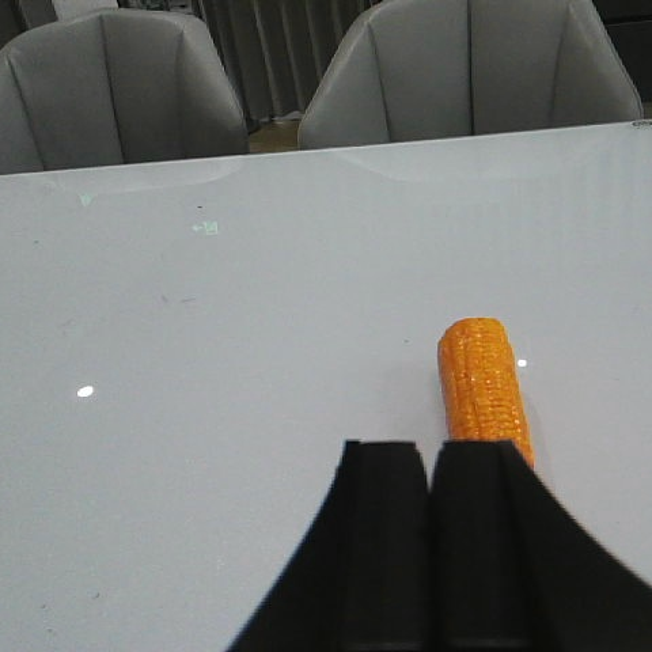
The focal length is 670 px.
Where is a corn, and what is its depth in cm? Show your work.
Location: (481, 385)
Edges: (445, 401), (519, 388)
Span in the image = √((519 - 445)² + (401 - 388)²) = 75 px
Real span ≈ 3.9 cm
Depth = focal length · real span / span in the image = 670 · 3.9 / 75 = 34.8 cm
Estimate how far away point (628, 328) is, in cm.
44.8
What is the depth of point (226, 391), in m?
0.43
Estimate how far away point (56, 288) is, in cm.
58.8
